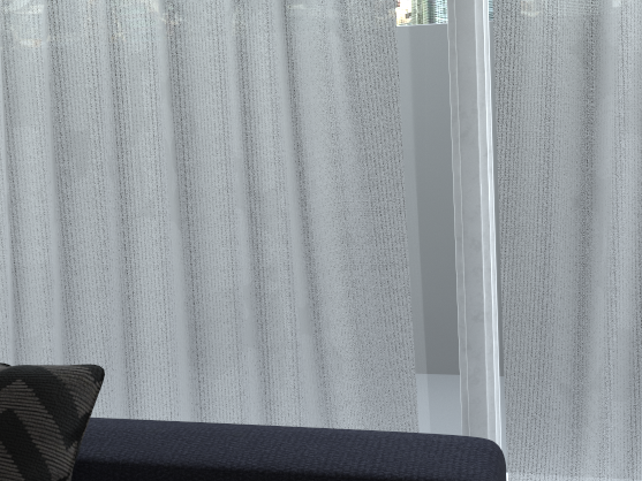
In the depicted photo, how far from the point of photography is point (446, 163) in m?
2.10

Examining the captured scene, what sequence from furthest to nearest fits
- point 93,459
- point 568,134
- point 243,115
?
point 243,115 > point 568,134 > point 93,459

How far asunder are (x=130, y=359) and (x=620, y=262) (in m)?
1.02

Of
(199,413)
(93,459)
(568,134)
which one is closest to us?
(93,459)

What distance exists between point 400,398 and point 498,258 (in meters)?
0.36

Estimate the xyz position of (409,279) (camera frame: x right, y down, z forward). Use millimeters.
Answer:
(175, 75, 2057)

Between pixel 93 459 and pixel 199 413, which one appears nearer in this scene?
pixel 93 459

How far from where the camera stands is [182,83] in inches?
79.6

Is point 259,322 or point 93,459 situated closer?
point 93,459

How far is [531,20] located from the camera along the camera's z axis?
73.8 inches

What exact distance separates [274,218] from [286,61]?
0.33 m

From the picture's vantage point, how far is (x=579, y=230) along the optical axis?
189cm

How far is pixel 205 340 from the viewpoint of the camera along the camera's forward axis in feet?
7.04

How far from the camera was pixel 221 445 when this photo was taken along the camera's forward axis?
156 cm

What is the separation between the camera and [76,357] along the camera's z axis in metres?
2.22

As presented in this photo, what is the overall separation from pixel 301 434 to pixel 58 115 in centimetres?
91

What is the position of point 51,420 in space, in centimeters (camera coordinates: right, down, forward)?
(-39, 26, 147)

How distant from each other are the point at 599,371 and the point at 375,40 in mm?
758

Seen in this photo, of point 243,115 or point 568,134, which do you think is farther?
point 243,115

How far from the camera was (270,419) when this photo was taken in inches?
85.1

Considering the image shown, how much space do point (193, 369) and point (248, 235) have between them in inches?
12.4

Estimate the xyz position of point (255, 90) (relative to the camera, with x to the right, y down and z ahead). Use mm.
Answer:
(-132, -303, 2034)

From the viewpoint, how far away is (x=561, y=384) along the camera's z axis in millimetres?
1983
